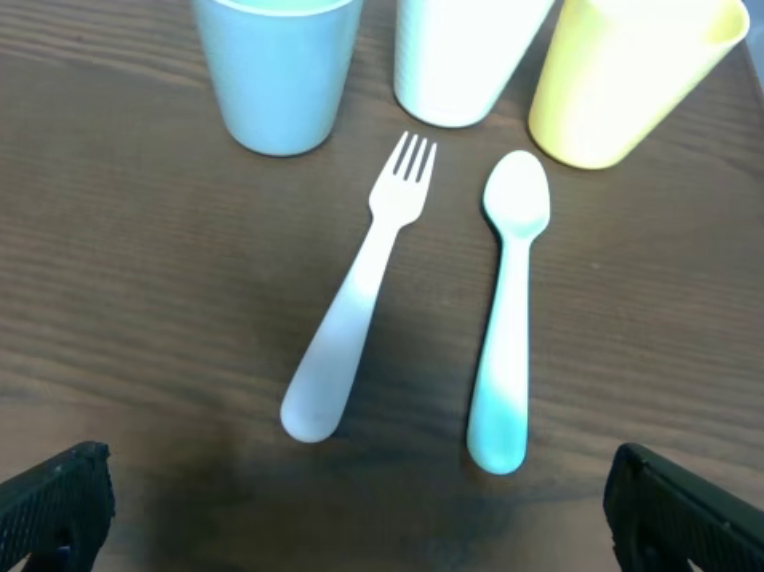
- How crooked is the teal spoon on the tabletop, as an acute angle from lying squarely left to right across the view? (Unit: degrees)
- 81 degrees
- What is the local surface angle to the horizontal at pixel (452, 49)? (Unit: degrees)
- 81 degrees
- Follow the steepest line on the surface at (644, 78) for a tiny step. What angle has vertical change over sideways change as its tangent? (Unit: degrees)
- 80 degrees
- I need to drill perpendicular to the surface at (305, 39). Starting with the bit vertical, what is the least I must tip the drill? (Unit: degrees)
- 82 degrees
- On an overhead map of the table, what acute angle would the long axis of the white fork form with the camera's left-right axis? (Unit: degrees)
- 72 degrees
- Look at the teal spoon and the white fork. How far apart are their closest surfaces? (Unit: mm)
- 27 millimeters
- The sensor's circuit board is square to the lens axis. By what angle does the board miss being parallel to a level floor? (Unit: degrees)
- 33 degrees
